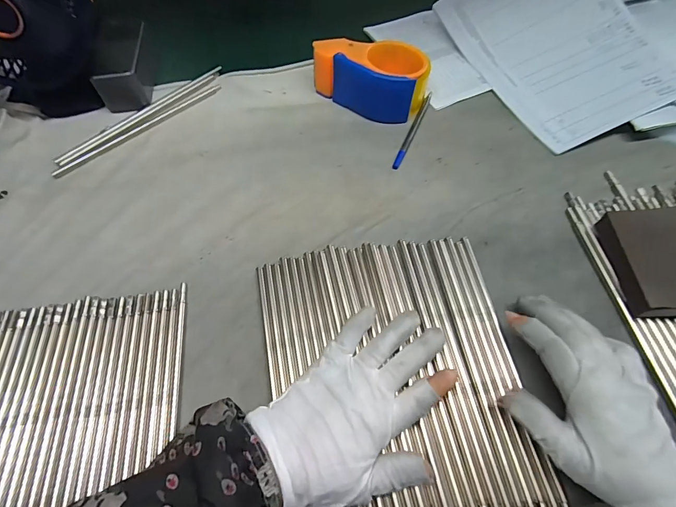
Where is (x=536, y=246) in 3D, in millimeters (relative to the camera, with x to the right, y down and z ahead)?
(198, -7, 352)

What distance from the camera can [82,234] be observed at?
0.362m

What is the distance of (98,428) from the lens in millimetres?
271

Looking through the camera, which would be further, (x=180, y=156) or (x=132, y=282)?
(x=180, y=156)

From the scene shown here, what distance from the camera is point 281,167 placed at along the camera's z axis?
40.7 centimetres

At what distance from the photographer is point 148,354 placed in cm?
30.2

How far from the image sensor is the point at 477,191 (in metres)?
0.385

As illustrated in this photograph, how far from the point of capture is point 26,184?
40.3 centimetres

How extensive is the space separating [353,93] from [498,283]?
11.10 inches

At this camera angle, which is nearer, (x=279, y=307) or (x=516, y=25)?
(x=279, y=307)

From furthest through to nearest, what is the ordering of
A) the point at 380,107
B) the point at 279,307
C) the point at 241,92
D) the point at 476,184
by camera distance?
1. the point at 241,92
2. the point at 380,107
3. the point at 476,184
4. the point at 279,307

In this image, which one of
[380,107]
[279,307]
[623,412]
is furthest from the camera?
[380,107]

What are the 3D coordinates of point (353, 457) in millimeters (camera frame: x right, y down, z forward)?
(10, 129, 224)

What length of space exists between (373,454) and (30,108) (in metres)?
0.572

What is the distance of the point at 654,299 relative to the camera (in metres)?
0.289

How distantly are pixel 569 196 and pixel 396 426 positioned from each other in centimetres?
30.4

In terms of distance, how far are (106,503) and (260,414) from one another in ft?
0.294

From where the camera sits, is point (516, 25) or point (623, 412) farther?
point (516, 25)

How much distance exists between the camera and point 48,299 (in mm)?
330

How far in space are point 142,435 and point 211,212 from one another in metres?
0.212

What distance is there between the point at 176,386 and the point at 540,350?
0.283 metres

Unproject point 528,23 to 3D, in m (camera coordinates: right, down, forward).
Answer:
(0.265, -0.320, 0.491)

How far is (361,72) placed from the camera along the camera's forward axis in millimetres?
410
